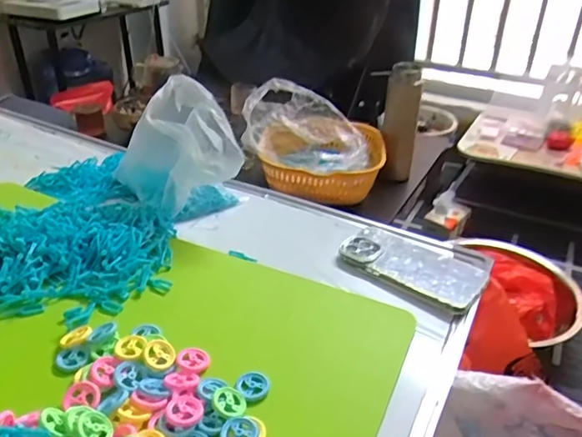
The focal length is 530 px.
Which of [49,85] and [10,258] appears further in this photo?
[49,85]

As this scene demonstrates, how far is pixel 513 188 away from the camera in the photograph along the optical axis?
1.649 metres

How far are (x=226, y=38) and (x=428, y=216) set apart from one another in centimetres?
90.9

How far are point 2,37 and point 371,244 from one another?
53.30 inches

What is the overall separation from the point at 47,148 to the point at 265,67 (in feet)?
3.647

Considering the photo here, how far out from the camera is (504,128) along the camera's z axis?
1568 mm

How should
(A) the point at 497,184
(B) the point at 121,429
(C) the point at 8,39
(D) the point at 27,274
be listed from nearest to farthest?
(B) the point at 121,429 → (D) the point at 27,274 → (C) the point at 8,39 → (A) the point at 497,184

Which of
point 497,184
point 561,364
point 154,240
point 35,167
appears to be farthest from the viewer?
point 497,184

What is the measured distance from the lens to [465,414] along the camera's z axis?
0.650 meters

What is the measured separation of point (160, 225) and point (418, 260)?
313 millimetres

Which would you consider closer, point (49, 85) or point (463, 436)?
point (463, 436)

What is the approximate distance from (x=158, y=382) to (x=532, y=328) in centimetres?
96.3

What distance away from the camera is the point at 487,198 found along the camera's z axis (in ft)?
5.491

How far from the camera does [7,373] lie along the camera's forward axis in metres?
0.461

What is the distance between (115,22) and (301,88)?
1022 millimetres

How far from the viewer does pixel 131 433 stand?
407 mm

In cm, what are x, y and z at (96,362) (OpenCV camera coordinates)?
(-16.8, 12.4, 45.8)

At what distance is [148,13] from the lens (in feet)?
6.024

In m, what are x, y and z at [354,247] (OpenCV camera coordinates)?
(0.077, 0.035, 0.636)

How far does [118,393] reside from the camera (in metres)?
0.443

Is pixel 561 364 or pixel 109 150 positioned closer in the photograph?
pixel 109 150

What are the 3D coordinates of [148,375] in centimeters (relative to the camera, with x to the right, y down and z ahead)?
(-12.4, 13.7, 46.0)

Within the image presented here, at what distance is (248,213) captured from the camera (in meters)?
0.700
